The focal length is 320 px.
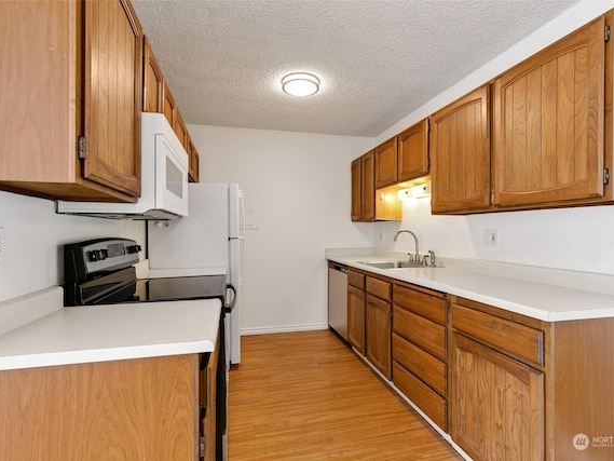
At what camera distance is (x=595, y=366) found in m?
1.24

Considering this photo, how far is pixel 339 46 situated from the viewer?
2.01m

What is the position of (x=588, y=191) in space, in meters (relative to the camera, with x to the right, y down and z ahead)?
(1.13, -0.16, 1.30)

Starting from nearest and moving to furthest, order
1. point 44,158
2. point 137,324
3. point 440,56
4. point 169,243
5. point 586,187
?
point 44,158, point 137,324, point 586,187, point 440,56, point 169,243

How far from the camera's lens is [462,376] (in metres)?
1.64

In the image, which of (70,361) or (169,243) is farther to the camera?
(169,243)

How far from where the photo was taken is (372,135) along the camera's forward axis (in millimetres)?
3846

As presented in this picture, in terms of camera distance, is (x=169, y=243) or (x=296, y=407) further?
(x=169, y=243)

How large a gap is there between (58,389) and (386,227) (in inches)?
126

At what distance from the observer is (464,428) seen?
162cm

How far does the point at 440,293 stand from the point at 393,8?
1.52 meters

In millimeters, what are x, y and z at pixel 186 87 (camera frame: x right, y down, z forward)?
(-961, -1133, 2584)

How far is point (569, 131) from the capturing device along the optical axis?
1.38 metres

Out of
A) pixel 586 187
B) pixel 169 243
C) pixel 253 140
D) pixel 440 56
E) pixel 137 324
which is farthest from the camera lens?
pixel 253 140

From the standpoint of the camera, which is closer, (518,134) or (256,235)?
(518,134)

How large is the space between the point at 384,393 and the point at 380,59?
7.57ft

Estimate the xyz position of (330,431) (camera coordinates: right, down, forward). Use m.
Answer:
(0.14, 1.18, 1.90)

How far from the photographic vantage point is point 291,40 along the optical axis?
195cm

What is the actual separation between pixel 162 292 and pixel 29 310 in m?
0.64

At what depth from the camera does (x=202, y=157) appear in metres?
3.50

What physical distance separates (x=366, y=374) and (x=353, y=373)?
0.34ft

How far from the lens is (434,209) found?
90.1 inches

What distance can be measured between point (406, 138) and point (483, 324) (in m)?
1.68
